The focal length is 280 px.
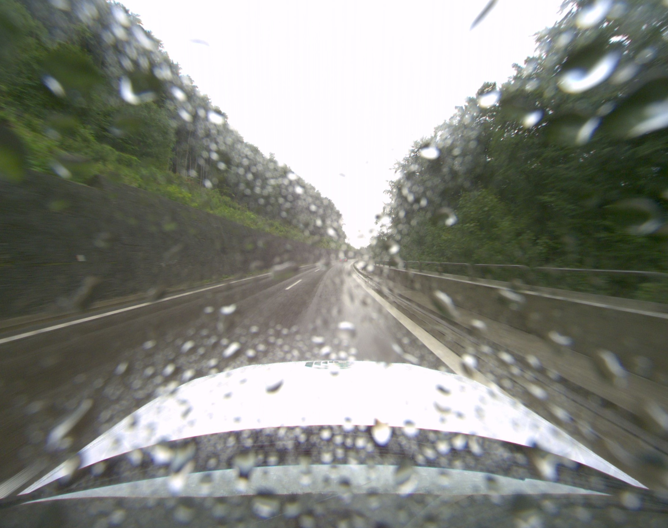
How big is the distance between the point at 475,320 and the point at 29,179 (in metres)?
12.9

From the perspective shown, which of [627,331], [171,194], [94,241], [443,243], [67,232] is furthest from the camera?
[443,243]

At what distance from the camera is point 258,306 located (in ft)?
29.0

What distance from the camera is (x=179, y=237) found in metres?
15.6

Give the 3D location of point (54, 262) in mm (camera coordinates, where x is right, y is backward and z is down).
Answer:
(-8302, -8013, -60)

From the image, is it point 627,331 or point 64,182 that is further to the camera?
point 64,182

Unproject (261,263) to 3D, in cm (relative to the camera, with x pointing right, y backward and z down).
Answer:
(-794, -3037, -6)

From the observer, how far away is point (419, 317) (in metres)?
7.09

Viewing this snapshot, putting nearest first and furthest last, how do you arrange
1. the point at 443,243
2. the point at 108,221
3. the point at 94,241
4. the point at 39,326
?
1. the point at 39,326
2. the point at 94,241
3. the point at 108,221
4. the point at 443,243

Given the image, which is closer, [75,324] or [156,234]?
[75,324]

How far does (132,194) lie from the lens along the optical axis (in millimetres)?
12833

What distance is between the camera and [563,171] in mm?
15855

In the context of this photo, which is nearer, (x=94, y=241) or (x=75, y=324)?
(x=75, y=324)

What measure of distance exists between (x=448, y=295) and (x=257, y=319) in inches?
207

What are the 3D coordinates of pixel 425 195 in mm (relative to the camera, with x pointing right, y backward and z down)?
(12992, -40010, -9692)

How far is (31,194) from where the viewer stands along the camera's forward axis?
8053mm

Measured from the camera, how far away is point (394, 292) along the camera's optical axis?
38.2 feet

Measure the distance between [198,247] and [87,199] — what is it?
7.58 meters

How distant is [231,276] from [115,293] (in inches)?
439

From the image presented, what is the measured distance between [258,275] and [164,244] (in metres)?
11.1

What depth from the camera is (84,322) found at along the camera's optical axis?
6695 mm

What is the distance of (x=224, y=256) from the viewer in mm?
21177

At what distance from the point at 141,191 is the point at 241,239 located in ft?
43.6
